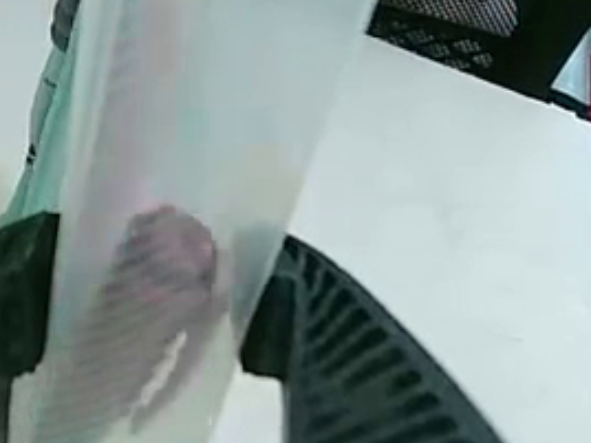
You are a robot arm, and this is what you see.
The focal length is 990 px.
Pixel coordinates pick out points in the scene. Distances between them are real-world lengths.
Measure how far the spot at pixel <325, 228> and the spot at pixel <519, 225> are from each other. 0.077 metres
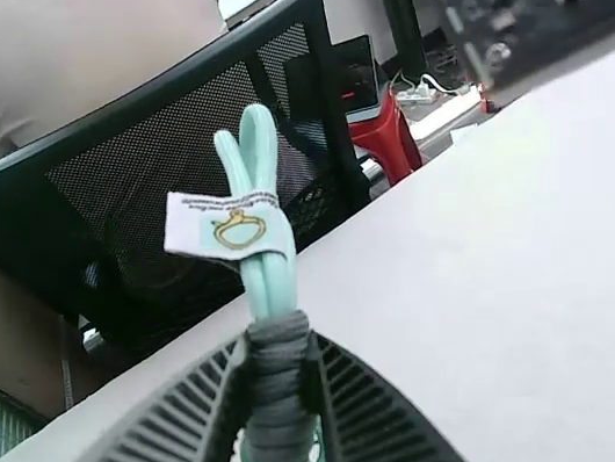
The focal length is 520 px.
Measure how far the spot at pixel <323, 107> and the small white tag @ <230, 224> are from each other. 0.582 metres
